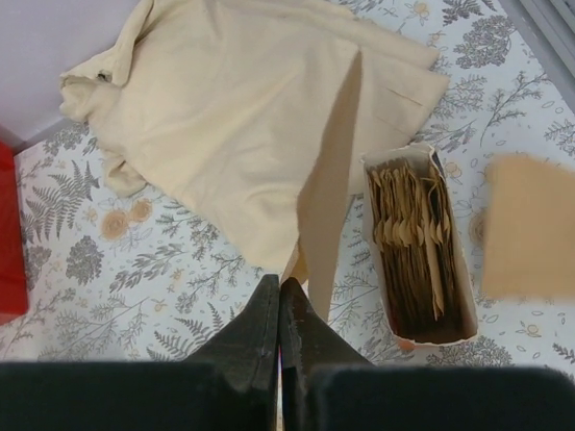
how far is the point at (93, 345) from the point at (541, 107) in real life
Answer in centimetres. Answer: 53.8 centimetres
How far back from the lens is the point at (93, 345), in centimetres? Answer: 51.7 centimetres
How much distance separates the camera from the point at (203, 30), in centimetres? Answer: 51.0 centimetres
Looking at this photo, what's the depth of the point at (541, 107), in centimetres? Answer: 42.8 centimetres
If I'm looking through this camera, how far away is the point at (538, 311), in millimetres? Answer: 380 millimetres
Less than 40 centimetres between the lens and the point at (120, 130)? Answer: No
